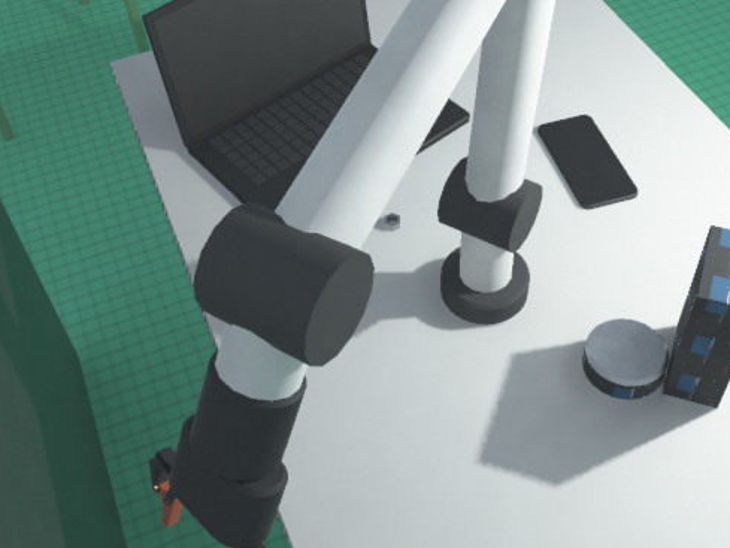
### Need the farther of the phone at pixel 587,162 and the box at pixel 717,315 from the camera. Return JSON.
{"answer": "phone"}

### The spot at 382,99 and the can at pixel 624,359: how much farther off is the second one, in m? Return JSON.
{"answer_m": 0.38}

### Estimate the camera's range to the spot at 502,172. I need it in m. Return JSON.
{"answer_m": 0.92}

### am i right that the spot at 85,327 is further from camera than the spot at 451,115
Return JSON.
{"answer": true}

